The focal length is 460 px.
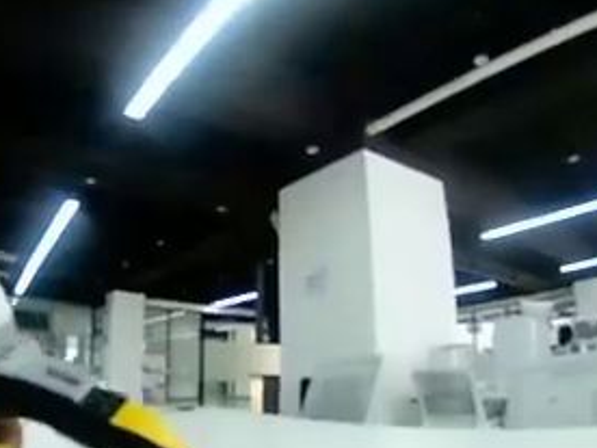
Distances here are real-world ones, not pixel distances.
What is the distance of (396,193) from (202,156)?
157.6 centimetres

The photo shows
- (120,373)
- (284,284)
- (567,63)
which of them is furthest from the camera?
(120,373)

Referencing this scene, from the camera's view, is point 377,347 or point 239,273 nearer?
point 377,347

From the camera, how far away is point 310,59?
2717 mm

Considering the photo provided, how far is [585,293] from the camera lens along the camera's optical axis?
478.8 cm

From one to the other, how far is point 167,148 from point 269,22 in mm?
1509

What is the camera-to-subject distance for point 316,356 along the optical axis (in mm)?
3048

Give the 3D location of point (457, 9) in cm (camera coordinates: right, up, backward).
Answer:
(93.9, 124.5, -231.8)

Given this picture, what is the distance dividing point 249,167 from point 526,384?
9.977ft

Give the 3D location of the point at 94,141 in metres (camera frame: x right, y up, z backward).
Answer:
(-1.628, 0.678, -3.343)

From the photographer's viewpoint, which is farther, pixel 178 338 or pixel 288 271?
pixel 178 338

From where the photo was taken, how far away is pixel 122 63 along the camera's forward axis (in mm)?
2608

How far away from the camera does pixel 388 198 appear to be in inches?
128.82

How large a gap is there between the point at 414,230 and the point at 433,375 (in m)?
1.313

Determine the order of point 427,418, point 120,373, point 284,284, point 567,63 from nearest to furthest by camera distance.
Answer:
point 427,418
point 567,63
point 284,284
point 120,373

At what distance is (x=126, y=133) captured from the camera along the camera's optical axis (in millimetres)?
3257

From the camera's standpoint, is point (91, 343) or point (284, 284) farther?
point (91, 343)

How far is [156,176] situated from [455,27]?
2.507m

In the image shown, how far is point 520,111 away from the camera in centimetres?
308.1

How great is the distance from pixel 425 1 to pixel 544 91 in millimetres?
1256

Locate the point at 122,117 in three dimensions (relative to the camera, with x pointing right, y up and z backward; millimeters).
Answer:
(-1279, 792, -3088)

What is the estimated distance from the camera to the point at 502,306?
5.142m

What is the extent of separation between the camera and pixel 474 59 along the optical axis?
2.672 metres
